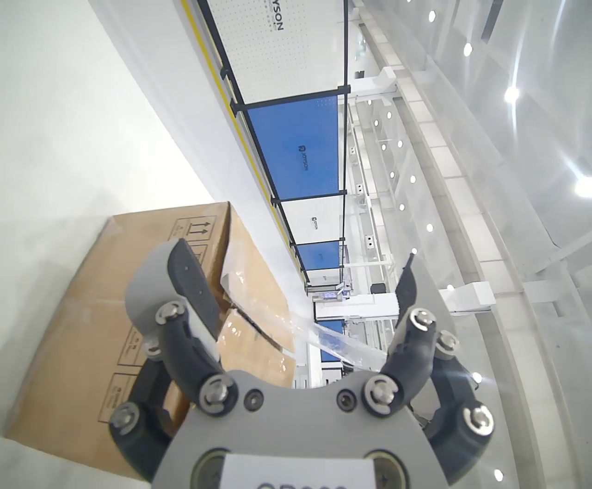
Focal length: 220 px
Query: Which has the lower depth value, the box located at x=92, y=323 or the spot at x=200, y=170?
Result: the box located at x=92, y=323
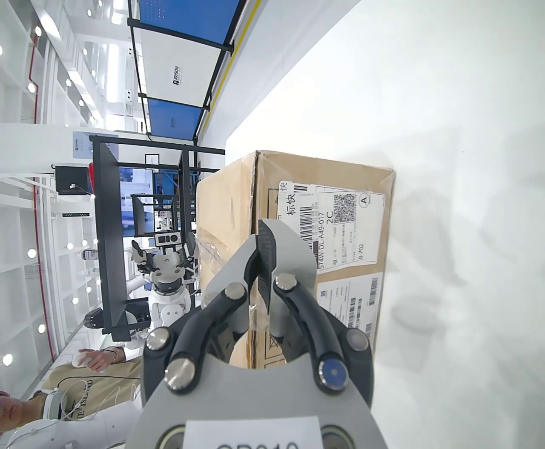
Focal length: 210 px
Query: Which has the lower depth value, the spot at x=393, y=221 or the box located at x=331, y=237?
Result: the box located at x=331, y=237
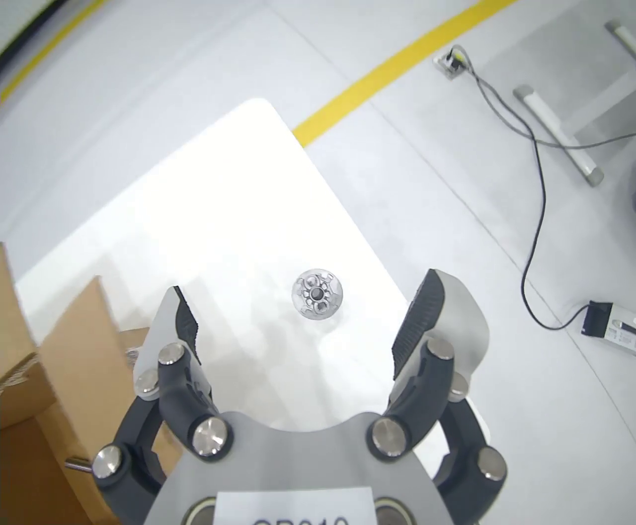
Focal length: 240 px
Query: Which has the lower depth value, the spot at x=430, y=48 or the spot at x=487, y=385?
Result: the spot at x=487, y=385
